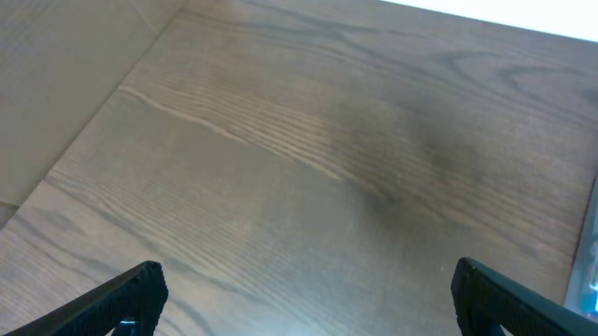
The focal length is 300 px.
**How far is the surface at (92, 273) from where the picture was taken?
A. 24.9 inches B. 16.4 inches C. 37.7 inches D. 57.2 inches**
B

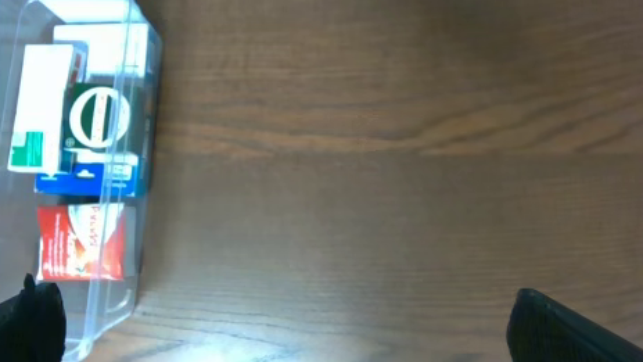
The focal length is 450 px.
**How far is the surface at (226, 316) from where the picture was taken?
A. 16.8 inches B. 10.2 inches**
A

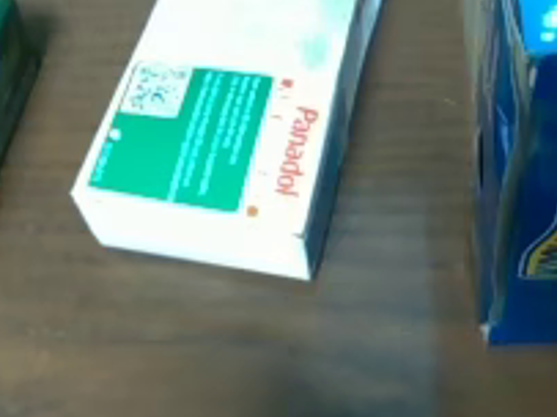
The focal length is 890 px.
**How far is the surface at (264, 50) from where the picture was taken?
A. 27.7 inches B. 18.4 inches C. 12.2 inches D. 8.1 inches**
D

